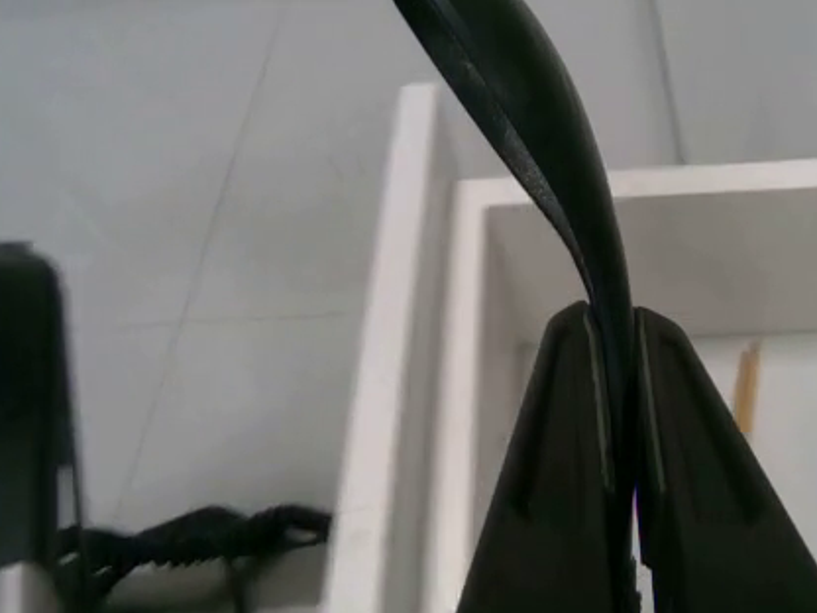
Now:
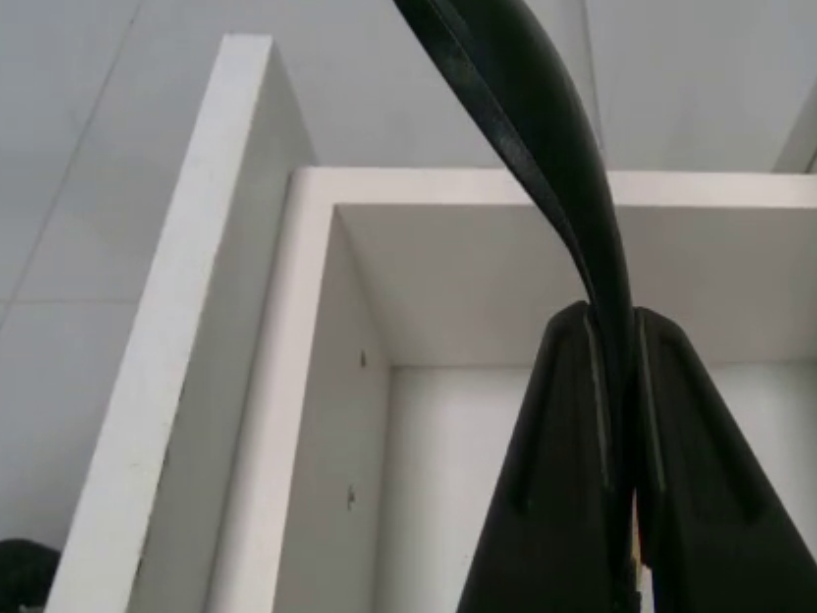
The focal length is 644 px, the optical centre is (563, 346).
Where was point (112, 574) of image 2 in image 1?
[376, 455]
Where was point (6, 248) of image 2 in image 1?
[176, 276]
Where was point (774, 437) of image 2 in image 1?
out of view
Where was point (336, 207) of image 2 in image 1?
[485, 209]
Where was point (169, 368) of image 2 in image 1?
[393, 324]
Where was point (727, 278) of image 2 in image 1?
[804, 251]
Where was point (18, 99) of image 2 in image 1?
[178, 151]
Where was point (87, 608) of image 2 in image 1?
[364, 474]
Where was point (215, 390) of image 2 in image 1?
[418, 341]
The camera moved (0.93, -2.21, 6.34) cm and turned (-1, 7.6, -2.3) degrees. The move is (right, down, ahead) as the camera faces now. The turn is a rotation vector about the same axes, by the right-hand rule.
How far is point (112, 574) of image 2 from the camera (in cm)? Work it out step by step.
In image 1: (376, 455)
Lens distortion: small
Corrected for the turn = (376, 455) rotated by (1, -7.6, 2.3) degrees = (275, 439)
Parallax in x = 275 - 112 = 163 px
Pixels from centre = 275 - 563 = -288 px
Depth = (focal length * move right - pixels from centre * move ahead) / parallax = (644 * 0.93 - (-288) * 6.34) / 163 = (598.92 - (-1825.92)) / 163 = 2424.84 / 163 = 14.9 cm
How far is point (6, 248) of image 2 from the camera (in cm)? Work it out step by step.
In image 1: (176, 276)
Lens distortion: small
Corrected for the turn = (176, 276) rotated by (1, -7.6, 2.3) degrees = (52, 238)
Parallax in x = 52 - 6 = 46 px
Pixels from centre = 52 - 563 = -511 px
Depth = (focal length * move right - pixels from centre * move ahead) / parallax = (644 * 0.93 - (-511) * 6.34) / 46 = (598.92 - (-3239.74)) / 46 = 3838.66 / 46 = 83.4 cm
